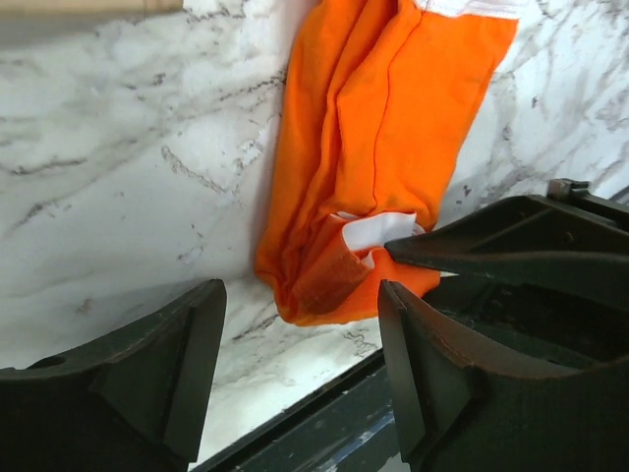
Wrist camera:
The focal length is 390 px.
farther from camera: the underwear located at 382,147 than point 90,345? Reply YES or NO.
YES

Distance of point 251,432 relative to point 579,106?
333 mm

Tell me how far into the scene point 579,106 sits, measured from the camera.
301 mm

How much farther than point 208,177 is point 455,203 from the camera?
108 mm

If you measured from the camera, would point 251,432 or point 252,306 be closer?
Point 252,306

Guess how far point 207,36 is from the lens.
115 mm

